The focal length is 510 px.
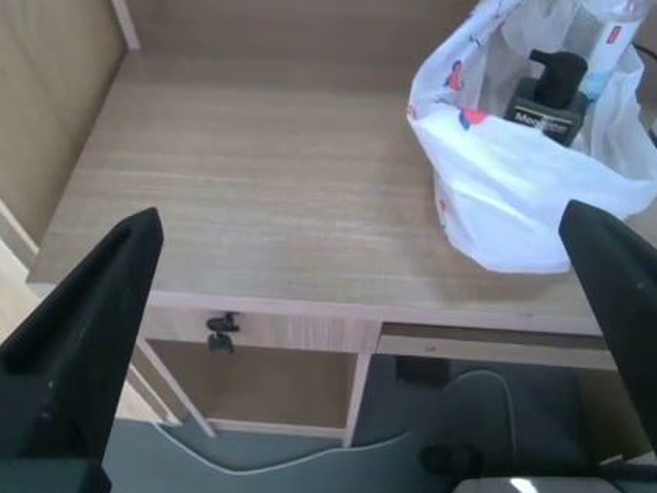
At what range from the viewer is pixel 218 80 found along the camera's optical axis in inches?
23.59

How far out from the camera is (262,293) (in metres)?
0.447

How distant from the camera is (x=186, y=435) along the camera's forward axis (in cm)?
106.7

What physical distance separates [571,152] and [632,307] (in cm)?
31.9

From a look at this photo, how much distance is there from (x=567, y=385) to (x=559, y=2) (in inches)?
33.46

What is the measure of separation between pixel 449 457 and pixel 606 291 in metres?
1.043

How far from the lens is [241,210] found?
1.626 feet

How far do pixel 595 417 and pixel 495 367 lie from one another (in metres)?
0.211

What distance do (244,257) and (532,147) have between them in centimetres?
25.3

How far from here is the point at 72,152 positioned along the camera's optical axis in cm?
54.8

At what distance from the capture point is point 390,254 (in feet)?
1.555

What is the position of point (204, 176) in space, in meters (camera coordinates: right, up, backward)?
(-0.126, 0.069, -0.518)

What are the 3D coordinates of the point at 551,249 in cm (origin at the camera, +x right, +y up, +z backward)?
(17.8, -0.3, -42.6)

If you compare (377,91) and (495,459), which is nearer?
(377,91)

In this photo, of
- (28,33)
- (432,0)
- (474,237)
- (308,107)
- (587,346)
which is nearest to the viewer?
(474,237)

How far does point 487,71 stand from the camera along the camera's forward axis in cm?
60.6

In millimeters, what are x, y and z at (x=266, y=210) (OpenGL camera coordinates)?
(-60, 33, -497)

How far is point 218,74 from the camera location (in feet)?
1.984

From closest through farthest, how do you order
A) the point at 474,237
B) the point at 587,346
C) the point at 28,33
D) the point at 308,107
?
the point at 474,237, the point at 28,33, the point at 587,346, the point at 308,107

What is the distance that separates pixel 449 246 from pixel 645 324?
0.387 meters

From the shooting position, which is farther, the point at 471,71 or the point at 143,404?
the point at 143,404

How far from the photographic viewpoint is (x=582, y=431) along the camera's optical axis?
3.593ft

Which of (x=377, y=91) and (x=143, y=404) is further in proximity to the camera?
(x=143, y=404)
